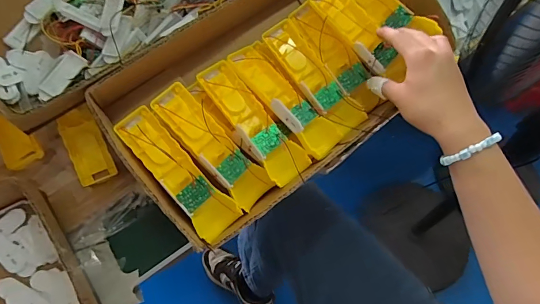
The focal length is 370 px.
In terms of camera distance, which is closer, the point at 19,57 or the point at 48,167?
the point at 19,57

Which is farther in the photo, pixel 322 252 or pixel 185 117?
pixel 322 252

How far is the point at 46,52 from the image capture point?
0.410m

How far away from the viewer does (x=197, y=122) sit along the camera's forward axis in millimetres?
412

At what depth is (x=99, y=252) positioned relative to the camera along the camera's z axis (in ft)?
1.387

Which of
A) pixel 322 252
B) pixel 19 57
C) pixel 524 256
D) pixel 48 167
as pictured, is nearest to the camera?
pixel 524 256

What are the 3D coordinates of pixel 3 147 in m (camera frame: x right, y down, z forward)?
(-0.317, -0.005, 0.438)

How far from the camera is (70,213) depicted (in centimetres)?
43.0

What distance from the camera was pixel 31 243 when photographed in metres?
0.400

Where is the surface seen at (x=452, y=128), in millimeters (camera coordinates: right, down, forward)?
(177, -23, 357)

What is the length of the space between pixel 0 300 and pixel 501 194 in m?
0.512

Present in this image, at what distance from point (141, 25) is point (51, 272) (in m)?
0.294

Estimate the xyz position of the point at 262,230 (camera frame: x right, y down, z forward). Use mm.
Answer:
(-14, 149, 702)

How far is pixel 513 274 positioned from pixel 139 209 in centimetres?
41.0

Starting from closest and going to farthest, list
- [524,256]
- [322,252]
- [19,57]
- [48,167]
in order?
[524,256] < [19,57] < [48,167] < [322,252]

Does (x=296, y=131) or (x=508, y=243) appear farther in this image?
(x=296, y=131)

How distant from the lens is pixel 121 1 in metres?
0.415

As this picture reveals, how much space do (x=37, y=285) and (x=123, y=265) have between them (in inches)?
3.36

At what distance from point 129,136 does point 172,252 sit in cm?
14.8

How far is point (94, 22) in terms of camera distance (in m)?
0.410

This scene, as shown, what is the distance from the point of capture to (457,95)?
14.54 inches

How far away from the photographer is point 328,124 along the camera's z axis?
1.448 feet

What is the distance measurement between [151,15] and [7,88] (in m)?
0.174
